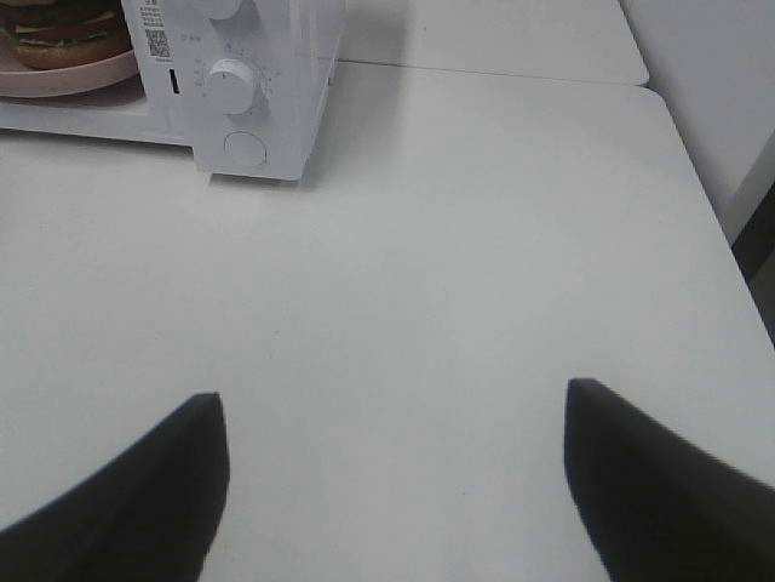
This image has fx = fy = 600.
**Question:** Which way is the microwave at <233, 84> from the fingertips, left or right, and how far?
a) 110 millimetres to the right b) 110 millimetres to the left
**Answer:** b

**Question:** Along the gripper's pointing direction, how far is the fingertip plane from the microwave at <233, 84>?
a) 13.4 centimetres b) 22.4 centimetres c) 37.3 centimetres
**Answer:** c

